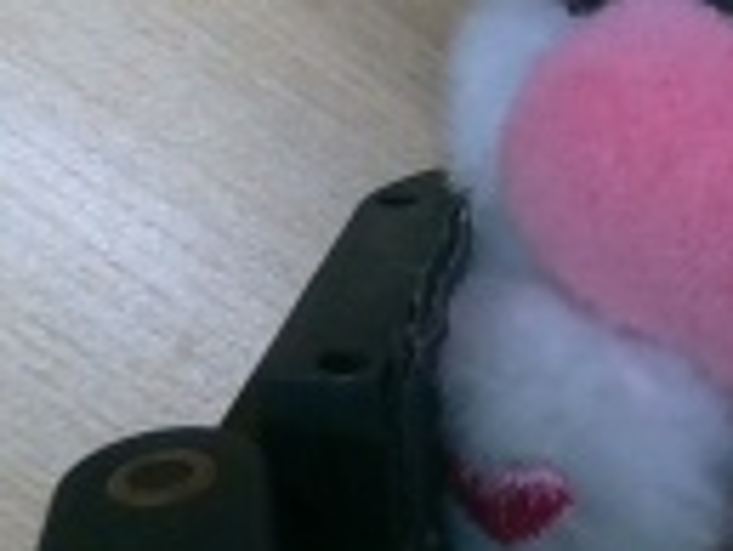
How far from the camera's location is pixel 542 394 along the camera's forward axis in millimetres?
68

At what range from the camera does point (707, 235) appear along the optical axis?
6.0 centimetres

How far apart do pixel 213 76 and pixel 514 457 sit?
2.84 inches

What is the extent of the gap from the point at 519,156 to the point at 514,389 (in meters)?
0.013

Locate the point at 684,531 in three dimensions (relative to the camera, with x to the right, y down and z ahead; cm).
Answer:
(1.7, 1.4, 6.6)

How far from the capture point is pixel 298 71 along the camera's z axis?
0.423 feet

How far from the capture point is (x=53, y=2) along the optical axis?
0.135 metres

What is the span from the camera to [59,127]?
135 millimetres

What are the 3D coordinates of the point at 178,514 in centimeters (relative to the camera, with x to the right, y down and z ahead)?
(-0.9, 1.3, 7.0)

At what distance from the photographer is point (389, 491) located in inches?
2.88

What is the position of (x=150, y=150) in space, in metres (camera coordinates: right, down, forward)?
(-0.021, -0.013, 0.133)

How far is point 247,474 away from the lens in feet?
0.239

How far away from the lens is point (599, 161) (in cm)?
6.3

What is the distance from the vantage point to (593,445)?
0.066 metres

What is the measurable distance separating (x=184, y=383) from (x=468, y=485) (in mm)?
64

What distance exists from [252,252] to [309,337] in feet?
0.181
